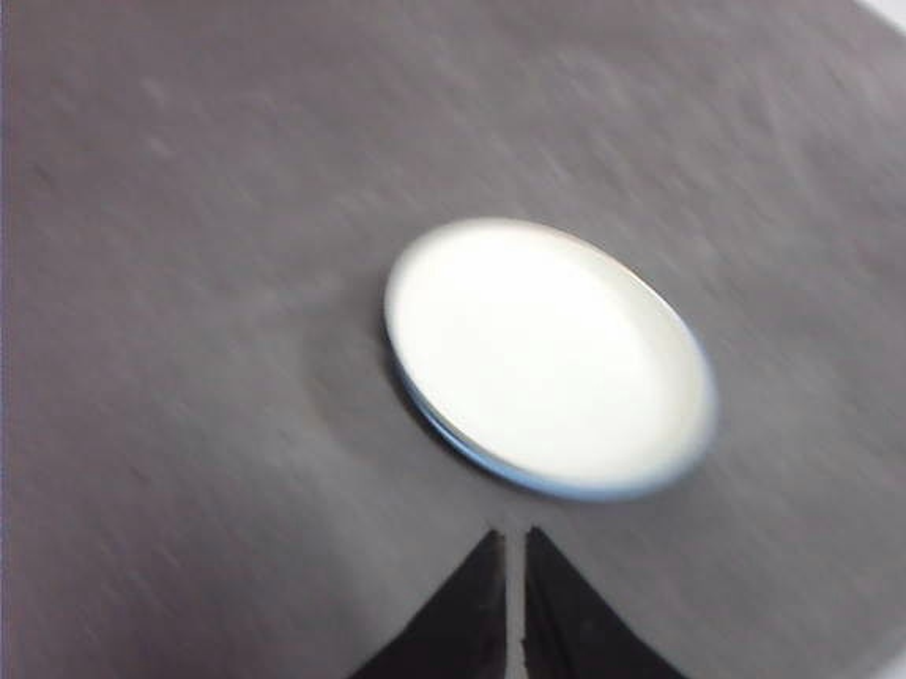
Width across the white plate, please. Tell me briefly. The white plate: about 23.3cm.
